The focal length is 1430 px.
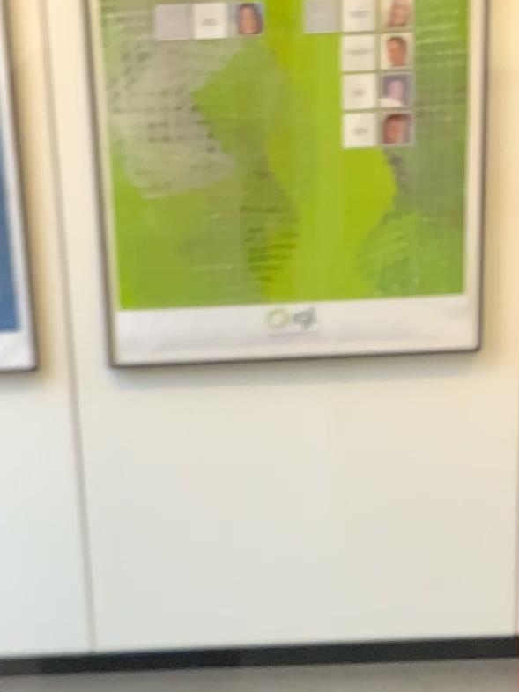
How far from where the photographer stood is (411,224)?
135 inches

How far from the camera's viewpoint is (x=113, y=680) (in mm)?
3643

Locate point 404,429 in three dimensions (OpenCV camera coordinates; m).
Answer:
(0.36, 0.21, 3.57)

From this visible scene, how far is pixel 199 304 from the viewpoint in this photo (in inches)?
134

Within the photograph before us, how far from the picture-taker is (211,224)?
342 centimetres

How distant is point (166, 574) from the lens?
3.64 m

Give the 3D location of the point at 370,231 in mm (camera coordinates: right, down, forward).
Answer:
(262, -267, 3431)

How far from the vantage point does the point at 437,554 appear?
367cm

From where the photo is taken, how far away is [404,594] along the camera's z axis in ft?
12.1

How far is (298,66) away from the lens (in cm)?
338

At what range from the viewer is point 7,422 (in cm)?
353
